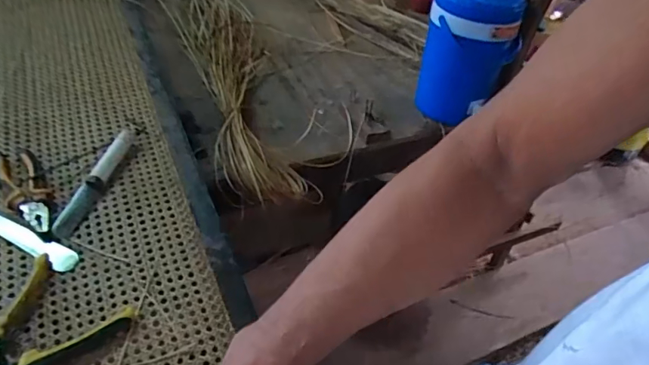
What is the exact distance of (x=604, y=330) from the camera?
8.57 inches

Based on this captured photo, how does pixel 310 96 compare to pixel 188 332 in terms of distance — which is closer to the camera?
pixel 188 332

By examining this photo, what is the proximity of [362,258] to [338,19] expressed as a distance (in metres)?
1.099

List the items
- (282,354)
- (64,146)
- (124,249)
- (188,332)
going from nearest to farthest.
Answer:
(282,354), (188,332), (124,249), (64,146)

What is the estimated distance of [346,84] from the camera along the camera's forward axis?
111.3cm

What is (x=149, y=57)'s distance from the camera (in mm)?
895

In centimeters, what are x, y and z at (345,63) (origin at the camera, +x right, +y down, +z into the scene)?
(5.1, -28.7, 117.4)

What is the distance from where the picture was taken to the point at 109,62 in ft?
2.819

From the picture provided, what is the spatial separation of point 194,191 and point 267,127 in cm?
30.3

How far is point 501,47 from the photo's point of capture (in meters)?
0.896

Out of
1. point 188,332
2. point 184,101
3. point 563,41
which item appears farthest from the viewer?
point 184,101

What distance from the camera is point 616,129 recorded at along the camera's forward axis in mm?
253

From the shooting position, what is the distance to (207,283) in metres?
0.582

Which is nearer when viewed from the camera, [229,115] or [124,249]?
[124,249]

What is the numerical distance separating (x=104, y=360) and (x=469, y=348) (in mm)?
1087

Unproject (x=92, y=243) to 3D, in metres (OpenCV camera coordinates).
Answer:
(-0.284, 0.075, 0.602)

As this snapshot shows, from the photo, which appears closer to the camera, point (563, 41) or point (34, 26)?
point (563, 41)

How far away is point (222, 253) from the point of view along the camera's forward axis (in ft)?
2.016

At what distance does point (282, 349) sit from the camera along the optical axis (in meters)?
0.324

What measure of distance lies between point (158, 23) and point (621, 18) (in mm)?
1107

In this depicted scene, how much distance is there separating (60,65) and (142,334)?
54.1 centimetres

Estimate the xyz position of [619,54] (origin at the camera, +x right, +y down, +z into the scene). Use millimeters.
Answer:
(138, -60, 227)

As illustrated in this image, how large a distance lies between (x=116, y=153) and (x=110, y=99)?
0.145 metres
